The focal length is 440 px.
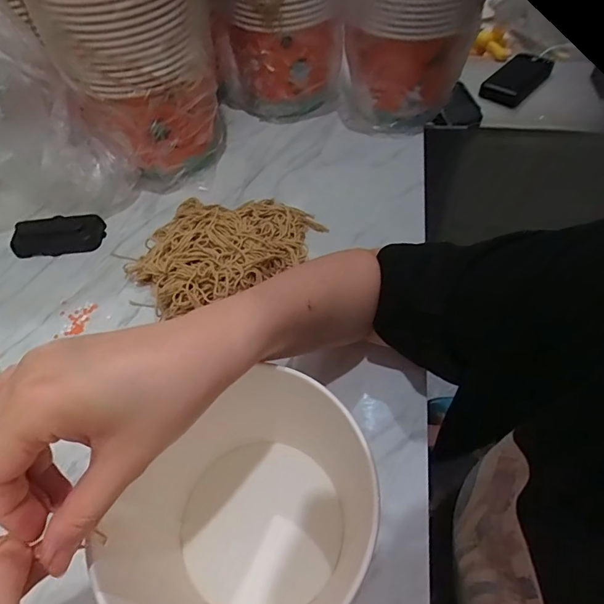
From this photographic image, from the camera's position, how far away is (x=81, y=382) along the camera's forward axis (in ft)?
0.626

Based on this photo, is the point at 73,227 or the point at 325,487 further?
the point at 73,227

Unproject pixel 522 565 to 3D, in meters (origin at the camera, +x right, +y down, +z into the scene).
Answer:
(0.141, 0.168, 0.280)

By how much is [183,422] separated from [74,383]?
55 millimetres

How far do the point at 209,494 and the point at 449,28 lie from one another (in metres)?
0.607

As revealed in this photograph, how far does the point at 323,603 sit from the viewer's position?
12.79 inches

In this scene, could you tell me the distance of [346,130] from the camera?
651 mm

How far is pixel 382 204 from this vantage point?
557mm

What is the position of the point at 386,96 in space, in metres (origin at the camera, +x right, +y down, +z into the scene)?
(0.115, -0.281, 0.600)

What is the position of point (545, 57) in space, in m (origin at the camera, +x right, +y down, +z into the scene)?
(0.450, -0.453, 0.813)

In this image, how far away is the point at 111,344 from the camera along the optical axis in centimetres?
21.4

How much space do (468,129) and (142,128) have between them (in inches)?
20.90

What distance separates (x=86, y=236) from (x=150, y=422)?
0.418 metres

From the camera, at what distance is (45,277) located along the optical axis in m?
0.526

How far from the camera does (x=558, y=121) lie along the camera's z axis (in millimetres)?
771

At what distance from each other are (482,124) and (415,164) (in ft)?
0.824

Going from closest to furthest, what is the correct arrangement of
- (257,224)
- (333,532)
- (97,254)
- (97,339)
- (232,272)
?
(97,339), (333,532), (232,272), (257,224), (97,254)

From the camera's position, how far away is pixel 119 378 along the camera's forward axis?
7.86 inches

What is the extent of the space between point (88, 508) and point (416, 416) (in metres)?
0.288

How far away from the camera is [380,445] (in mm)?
395

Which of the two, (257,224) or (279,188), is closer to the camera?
(257,224)

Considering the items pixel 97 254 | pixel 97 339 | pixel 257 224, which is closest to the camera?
pixel 97 339

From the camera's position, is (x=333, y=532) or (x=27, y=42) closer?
(x=333, y=532)
